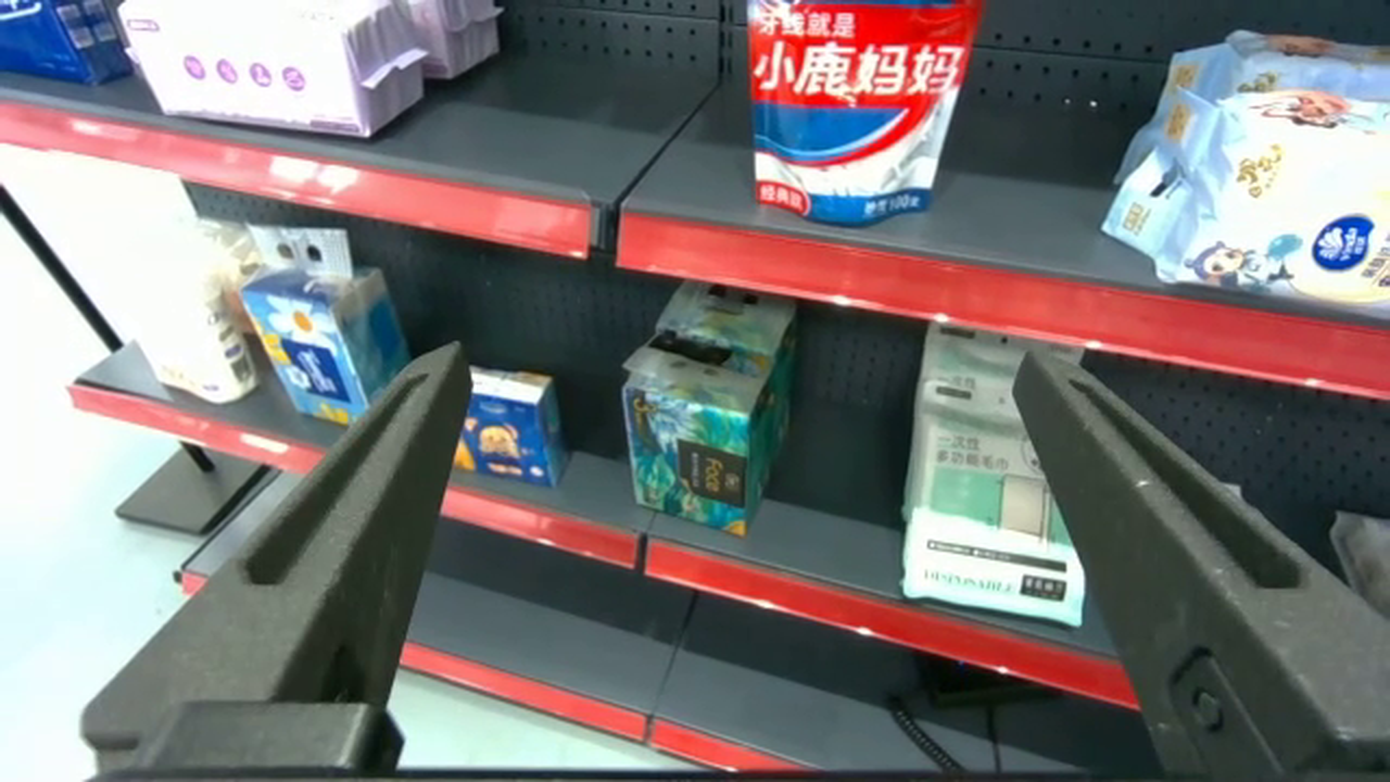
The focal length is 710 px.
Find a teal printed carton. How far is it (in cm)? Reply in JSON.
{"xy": [326, 324], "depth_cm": 75.2}
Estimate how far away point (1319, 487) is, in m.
0.784
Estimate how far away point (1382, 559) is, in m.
0.699
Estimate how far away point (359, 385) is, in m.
0.794
